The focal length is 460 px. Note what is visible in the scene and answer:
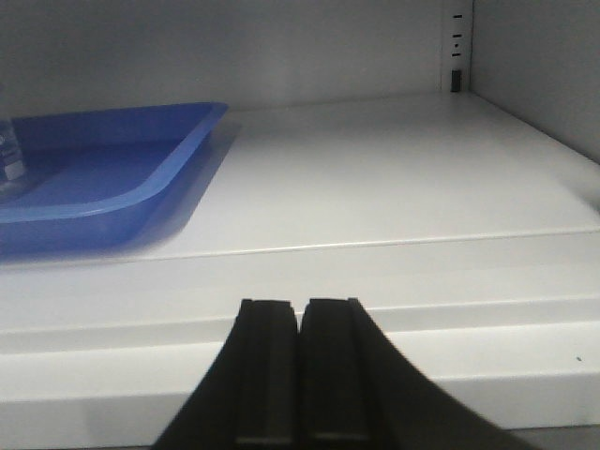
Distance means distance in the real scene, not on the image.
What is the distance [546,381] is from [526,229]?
83mm

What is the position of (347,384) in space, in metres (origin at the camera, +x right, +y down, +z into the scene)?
(0.008, 0.030, 0.080)

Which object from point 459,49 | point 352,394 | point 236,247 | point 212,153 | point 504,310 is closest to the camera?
point 352,394

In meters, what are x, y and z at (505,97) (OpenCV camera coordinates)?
(0.195, -0.106, 0.442)

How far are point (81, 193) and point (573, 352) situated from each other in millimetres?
307

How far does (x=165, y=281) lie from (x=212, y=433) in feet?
0.502

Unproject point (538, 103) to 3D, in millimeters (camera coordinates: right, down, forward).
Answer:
(192, -86, 377)

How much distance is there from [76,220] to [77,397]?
0.261ft

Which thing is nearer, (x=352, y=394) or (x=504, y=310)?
(x=352, y=394)

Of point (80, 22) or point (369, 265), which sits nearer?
point (369, 265)

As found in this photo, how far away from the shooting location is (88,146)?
0.445 m

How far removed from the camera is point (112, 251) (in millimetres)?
236

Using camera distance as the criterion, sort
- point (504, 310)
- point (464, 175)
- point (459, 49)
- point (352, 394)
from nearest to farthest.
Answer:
point (352, 394) < point (504, 310) < point (464, 175) < point (459, 49)

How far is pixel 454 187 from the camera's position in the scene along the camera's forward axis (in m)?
0.278

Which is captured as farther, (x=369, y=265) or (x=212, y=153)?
(x=212, y=153)

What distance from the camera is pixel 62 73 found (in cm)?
55.2

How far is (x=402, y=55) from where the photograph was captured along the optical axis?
52.8cm

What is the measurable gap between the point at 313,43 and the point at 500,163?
29.5 centimetres

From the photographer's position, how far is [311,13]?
20.27 inches

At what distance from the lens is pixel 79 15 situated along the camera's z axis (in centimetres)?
52.6

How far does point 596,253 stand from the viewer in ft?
0.679

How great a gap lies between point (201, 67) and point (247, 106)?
69 mm

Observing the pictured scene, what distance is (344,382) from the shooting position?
81 millimetres
